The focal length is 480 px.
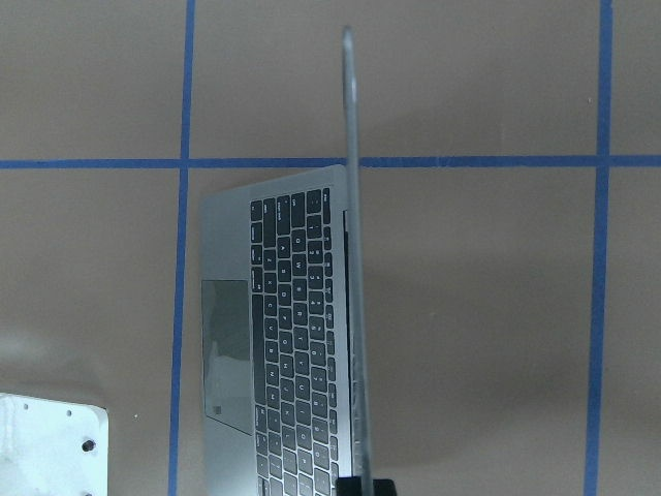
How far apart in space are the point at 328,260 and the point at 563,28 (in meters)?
0.286

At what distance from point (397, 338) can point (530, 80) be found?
258 millimetres

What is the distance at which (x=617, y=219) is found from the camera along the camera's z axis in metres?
0.400

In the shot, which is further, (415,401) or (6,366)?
(6,366)

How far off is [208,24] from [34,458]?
19.99 inches

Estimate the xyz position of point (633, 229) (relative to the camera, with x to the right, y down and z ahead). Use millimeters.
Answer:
(251, -17, 397)

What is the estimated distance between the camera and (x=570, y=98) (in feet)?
1.349

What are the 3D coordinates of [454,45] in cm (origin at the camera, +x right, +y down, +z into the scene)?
(11.4, -18.6, 43.7)

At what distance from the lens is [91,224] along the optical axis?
53.7cm

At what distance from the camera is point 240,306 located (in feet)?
1.538

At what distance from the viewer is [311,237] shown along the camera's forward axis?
419 millimetres

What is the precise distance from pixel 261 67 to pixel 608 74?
31.8cm

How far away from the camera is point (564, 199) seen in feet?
1.347

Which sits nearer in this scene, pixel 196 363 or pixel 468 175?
pixel 468 175

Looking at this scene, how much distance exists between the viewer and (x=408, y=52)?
0.449 meters

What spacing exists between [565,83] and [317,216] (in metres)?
0.243

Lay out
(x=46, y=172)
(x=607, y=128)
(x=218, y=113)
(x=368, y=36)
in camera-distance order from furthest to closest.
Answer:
(x=46, y=172) > (x=218, y=113) > (x=368, y=36) > (x=607, y=128)

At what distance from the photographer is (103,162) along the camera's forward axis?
0.533 m

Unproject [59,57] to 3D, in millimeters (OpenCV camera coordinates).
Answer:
(-314, -223, 553)

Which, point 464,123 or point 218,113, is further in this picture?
point 218,113

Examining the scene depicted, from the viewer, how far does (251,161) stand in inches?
19.19

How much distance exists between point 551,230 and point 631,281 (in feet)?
0.246

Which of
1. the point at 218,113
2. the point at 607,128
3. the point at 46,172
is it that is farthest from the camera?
the point at 46,172
